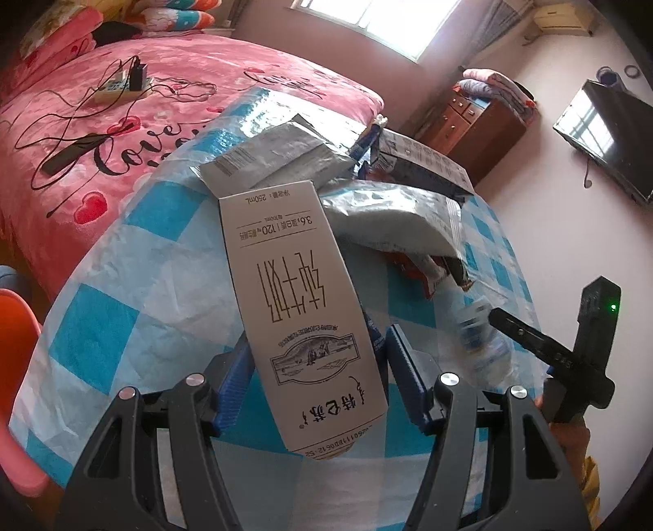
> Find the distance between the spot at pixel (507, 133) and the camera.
1068 millimeters
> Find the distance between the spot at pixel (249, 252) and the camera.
110 millimeters
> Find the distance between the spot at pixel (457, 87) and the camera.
1448 millimeters
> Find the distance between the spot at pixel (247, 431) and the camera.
109 millimeters
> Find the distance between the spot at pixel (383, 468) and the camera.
121 millimeters
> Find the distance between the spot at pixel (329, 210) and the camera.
180 millimeters
